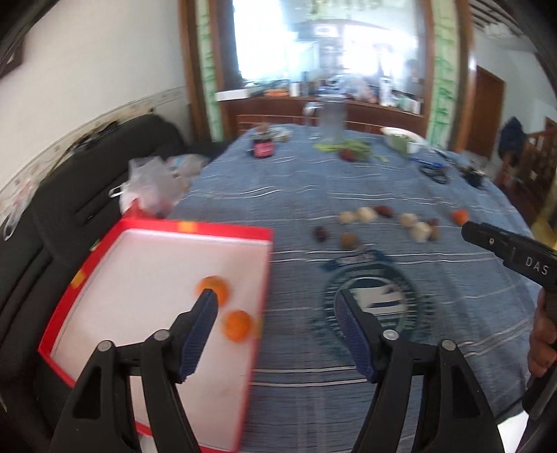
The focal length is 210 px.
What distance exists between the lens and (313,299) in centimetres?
23.0

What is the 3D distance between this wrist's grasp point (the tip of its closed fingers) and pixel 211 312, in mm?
48

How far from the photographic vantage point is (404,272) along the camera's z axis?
24.6cm

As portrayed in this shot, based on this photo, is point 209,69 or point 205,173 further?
point 209,69

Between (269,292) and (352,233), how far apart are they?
0.154 m

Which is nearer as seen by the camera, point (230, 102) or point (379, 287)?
point (379, 287)

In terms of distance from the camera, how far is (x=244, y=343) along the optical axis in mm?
188

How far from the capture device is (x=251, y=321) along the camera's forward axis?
190mm

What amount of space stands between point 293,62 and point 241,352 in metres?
1.471

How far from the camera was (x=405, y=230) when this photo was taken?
30.6 centimetres

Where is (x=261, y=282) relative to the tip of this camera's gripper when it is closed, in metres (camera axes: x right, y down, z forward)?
(-0.016, 0.019, 0.116)

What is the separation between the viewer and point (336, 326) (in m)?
0.203

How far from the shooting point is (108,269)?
242mm

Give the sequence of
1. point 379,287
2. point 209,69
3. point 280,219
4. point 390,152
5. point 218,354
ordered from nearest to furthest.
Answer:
point 218,354
point 379,287
point 280,219
point 390,152
point 209,69

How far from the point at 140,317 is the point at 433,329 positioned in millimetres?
336

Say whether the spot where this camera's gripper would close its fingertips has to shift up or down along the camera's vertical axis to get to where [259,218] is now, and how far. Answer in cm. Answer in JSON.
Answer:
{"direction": "up", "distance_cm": 6.3}

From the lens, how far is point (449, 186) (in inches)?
16.19

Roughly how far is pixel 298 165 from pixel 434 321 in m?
0.415

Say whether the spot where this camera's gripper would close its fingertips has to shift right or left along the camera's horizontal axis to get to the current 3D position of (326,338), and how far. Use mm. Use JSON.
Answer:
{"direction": "right", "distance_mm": 50}

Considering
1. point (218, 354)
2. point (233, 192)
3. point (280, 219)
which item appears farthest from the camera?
point (233, 192)

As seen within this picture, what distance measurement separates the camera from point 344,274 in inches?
10.00

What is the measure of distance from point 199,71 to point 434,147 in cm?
152.7

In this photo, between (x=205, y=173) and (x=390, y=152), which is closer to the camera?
(x=205, y=173)

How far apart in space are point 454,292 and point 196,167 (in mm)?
1110

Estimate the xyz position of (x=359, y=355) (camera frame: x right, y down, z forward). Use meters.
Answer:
(0.033, 0.047, 0.070)

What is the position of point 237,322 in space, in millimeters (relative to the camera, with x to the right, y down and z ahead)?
(-35, 78, 181)

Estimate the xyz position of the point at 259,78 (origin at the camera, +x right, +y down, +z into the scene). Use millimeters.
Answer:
(-114, -1072, 1178)
